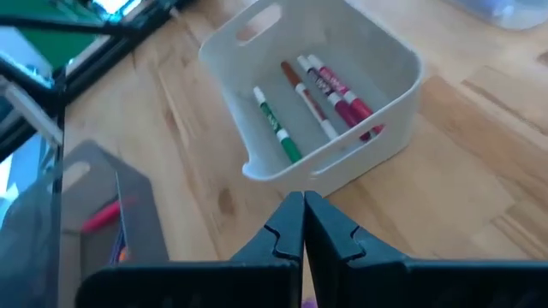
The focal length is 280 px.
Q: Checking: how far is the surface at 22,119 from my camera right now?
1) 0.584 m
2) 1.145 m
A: 1
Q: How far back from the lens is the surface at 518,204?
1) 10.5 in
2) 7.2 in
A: 2
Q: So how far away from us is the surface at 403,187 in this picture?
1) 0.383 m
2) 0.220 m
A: 2
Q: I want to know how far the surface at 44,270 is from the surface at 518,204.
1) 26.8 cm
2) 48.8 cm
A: 2
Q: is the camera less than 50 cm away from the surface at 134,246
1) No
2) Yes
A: 2
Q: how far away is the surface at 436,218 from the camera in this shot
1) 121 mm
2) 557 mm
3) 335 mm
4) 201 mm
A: 4
